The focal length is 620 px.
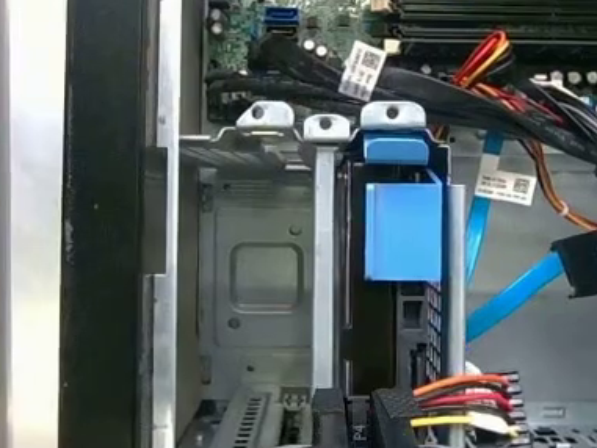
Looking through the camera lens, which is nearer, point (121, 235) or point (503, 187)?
point (121, 235)

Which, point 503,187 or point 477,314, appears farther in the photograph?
point 503,187

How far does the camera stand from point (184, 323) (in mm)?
284

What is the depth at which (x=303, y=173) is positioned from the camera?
31.9 cm

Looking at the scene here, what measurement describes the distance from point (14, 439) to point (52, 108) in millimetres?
175

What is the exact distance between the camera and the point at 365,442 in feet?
0.51

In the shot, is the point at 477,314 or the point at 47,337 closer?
the point at 477,314

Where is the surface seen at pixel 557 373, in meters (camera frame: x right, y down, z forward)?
(0.134, 0.077, 0.323)

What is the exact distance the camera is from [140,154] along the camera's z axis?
0.15 m

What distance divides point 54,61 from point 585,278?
0.29 m

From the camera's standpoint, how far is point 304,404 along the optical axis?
29.7 cm

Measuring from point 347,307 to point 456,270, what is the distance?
33mm

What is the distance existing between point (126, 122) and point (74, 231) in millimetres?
29

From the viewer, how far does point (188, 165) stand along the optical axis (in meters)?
0.28

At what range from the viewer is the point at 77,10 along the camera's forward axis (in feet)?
0.49

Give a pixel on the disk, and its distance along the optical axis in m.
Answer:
(403,234), 0.167 m

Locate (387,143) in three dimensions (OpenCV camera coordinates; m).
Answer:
(0.023, -0.021, 0.161)

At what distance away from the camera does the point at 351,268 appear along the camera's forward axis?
173 mm
